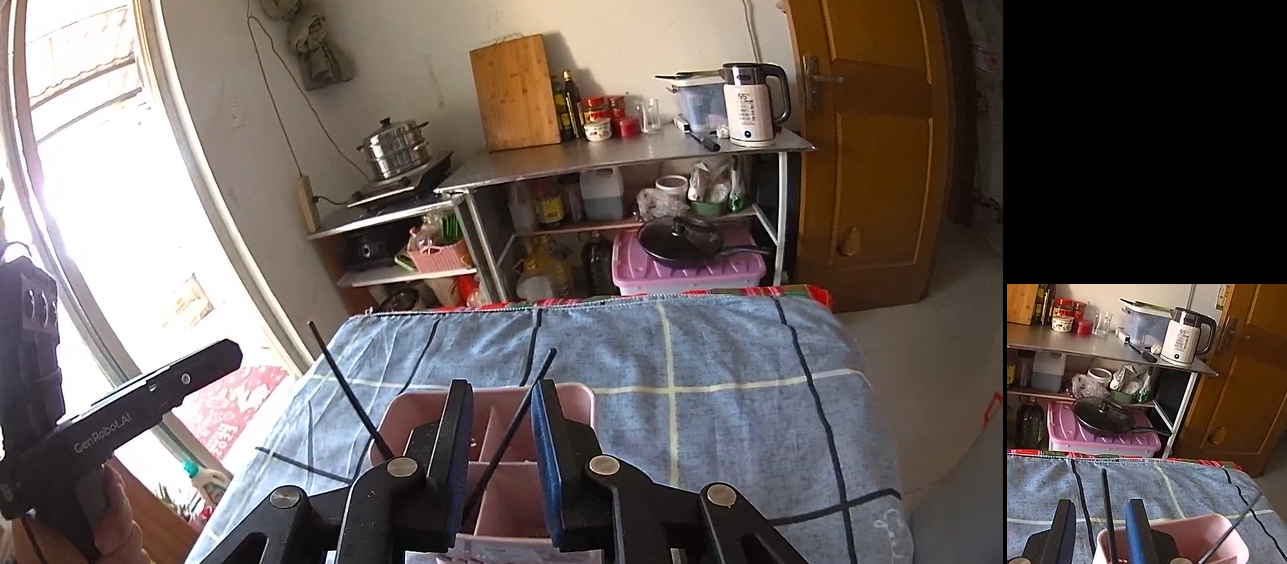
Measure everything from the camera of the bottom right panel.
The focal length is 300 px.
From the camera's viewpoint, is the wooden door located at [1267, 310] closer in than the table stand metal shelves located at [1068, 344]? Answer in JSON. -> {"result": false}
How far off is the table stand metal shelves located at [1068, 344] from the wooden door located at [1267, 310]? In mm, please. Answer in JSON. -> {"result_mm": 1012}
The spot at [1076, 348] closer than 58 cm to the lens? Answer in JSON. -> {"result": false}
